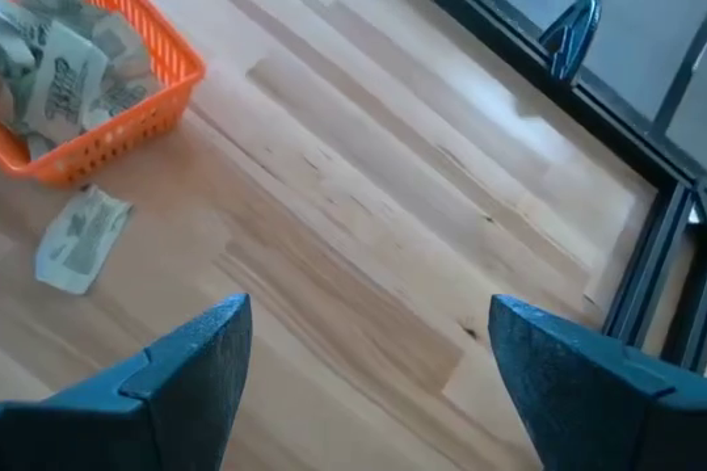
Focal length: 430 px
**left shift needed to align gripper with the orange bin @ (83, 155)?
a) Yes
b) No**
a)

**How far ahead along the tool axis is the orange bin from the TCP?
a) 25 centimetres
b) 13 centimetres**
b)

